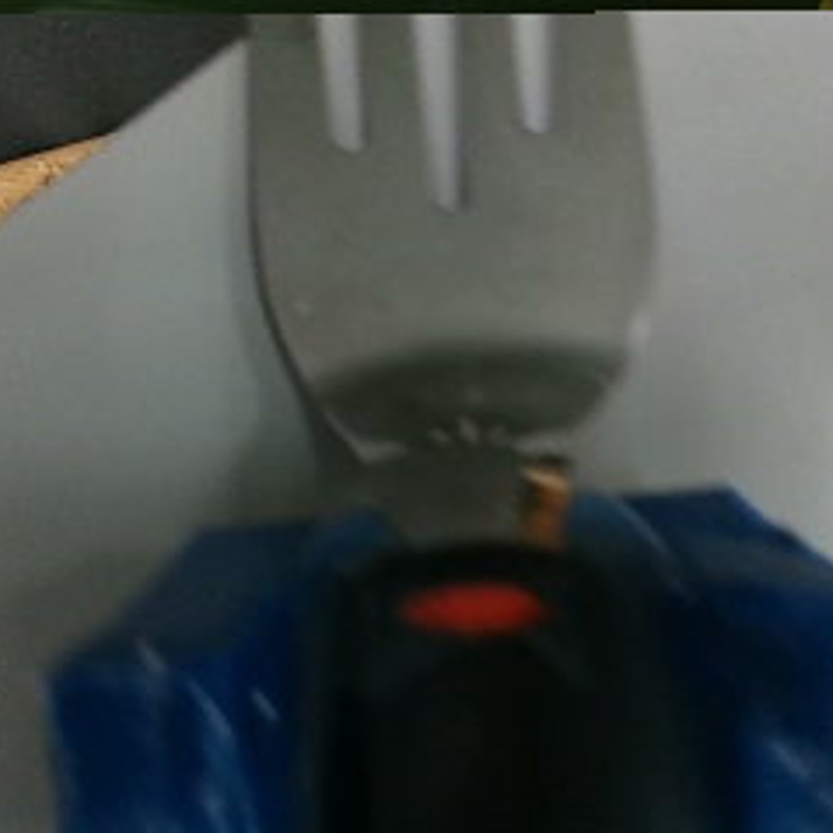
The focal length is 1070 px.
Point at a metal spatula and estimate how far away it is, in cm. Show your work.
Location: (456, 208)
Edges: (267, 281), (649, 273)
Apparent span = √((649 - 267)² + (281 - 273)²) = 382 px
Physical span ≈ 4.0 cm
Distance = focal length × physical span / apparent span = 1070 × 4.0 / 382 = 11.2 cm
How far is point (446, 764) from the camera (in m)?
0.069
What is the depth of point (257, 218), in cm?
11.5
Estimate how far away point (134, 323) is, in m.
0.117
